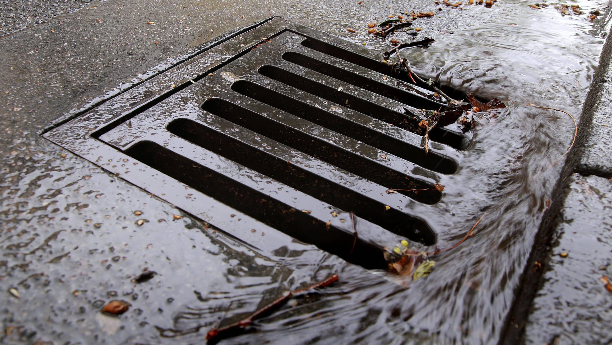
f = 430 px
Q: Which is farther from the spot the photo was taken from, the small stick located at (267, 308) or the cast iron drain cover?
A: Between the small stick located at (267, 308) and the cast iron drain cover, the object deeper in the scene is the cast iron drain cover.
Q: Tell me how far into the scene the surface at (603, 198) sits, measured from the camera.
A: The surface at (603, 198) has a depth from the camera of 42.3 centimetres.
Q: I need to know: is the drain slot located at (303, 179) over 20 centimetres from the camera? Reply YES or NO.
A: YES
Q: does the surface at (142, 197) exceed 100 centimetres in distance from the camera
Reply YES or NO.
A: NO
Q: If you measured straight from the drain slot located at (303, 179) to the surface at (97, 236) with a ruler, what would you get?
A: Measured point to point, the drain slot located at (303, 179) and the surface at (97, 236) are 21.0 centimetres apart.
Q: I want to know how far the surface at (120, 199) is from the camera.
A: The distance between the lens and the surface at (120, 199) is 41.7 centimetres.
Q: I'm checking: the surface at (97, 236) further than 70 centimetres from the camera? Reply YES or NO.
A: NO
